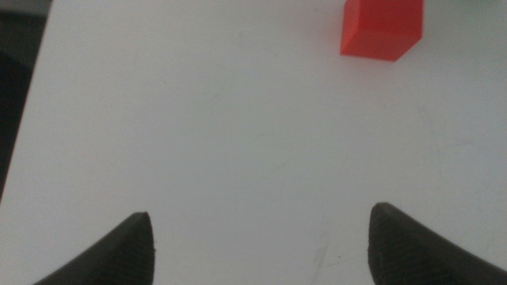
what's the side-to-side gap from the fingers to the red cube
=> right by 0.092 m
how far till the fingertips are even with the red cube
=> 0.177 m
